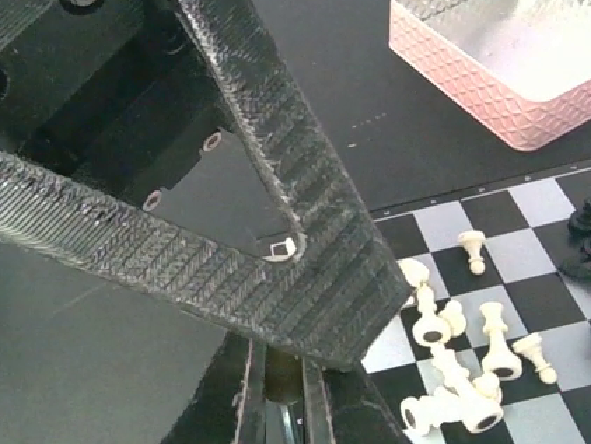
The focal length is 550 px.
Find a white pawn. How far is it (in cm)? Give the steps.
Position in the image: (500, 362)
Opposite edges: (501, 304), (501, 380)
Apparent span = 380 − 304 = 76 px
Actual span ≈ 4.0 cm
Depth = focal length × actual span / apparent span = 550 × 4.0 / 76 = 28.9 cm
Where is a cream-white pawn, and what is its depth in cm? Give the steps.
Position in the image: (528, 346)
Opposite edges: (523, 338), (557, 375)
Apparent span = √((557 − 523)² + (375 − 338)²) = 50 px
Actual span ≈ 2.4 cm
Depth = focal length × actual span / apparent span = 550 × 2.4 / 50 = 26.4 cm
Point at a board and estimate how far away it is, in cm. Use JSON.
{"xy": [566, 439], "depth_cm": 25.9}
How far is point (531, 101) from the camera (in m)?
0.363
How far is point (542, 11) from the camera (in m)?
0.494
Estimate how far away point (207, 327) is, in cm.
34.4
